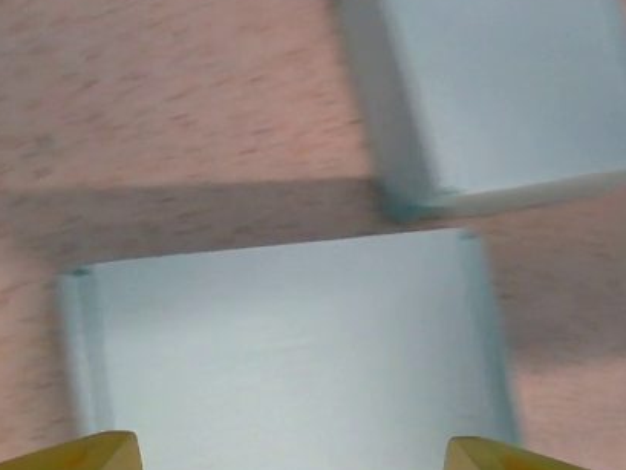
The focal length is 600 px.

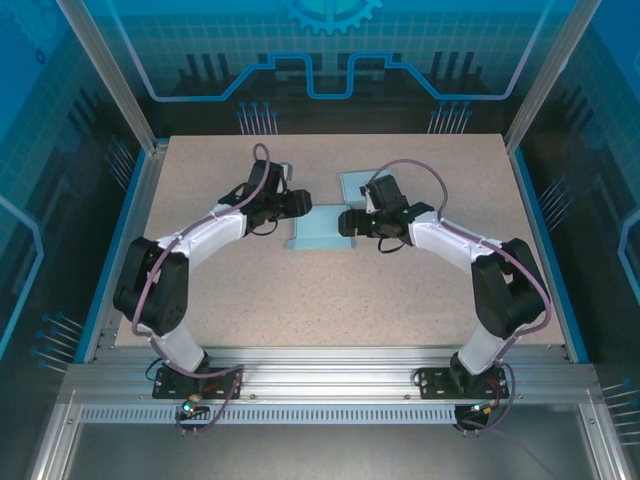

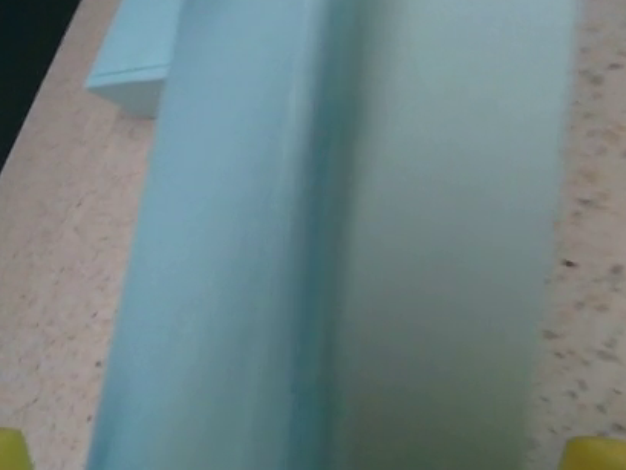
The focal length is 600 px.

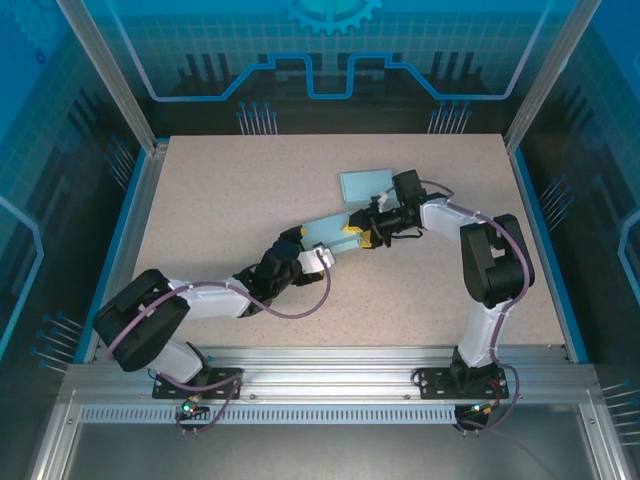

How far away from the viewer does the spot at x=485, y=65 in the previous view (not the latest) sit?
3.1 inches
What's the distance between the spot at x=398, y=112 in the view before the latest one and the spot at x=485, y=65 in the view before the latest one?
0.5 inches
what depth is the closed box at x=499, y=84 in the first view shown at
10.3 inches
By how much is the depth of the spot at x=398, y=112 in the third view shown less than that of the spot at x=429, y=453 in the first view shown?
5.0 inches
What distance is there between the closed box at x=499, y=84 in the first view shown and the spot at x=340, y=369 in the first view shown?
5.7 inches
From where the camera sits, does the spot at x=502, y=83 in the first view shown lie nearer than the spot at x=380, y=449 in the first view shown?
no
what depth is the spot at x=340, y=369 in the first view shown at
7.7 inches
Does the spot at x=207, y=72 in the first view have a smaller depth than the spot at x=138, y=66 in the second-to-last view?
yes
